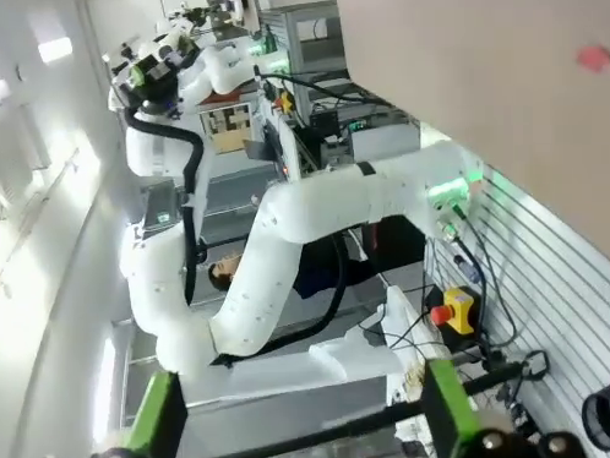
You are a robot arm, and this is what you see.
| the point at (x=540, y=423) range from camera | 27.0 inches |
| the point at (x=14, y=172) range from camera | 100.7 inches |
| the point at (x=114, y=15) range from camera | 182.5 inches |
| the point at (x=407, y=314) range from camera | 40.4 inches |
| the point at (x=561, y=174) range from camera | 14.8 inches |
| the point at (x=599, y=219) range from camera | 13.2 inches |
